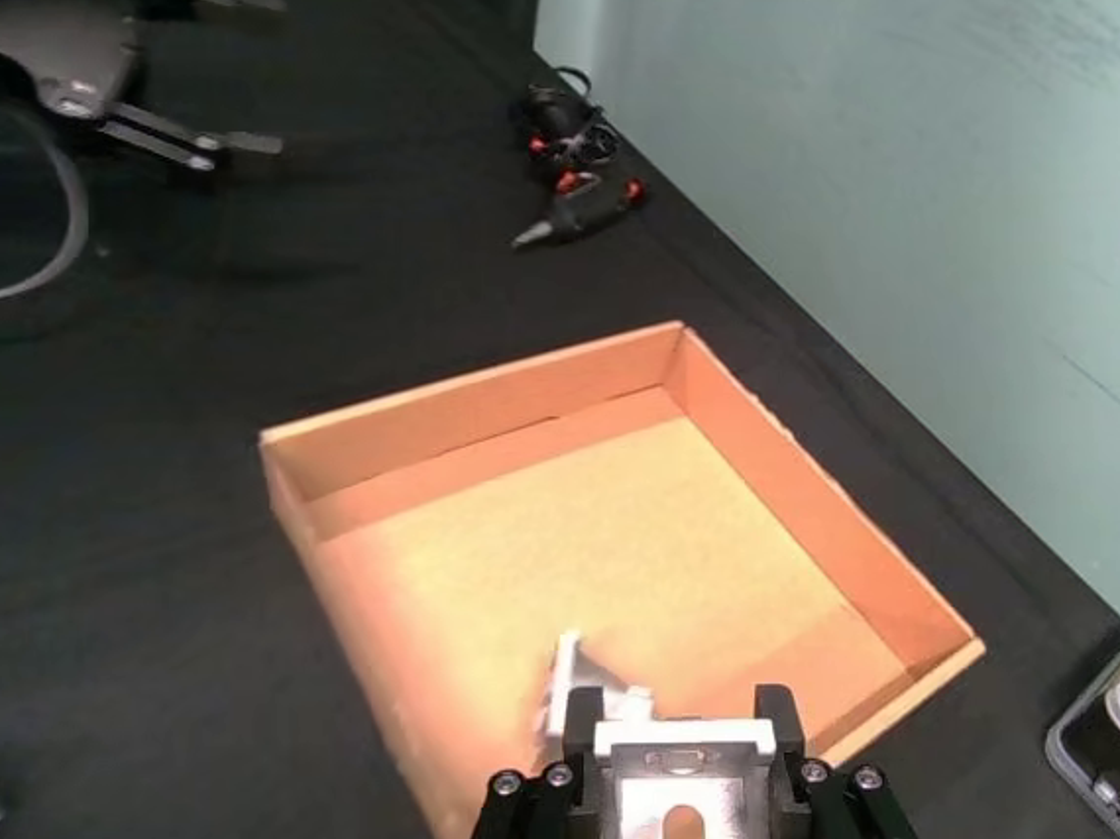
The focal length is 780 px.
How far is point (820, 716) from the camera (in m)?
0.304
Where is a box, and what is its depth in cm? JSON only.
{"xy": [604, 490], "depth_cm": 35.3}
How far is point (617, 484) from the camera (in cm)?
35.7
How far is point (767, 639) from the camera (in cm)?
32.2
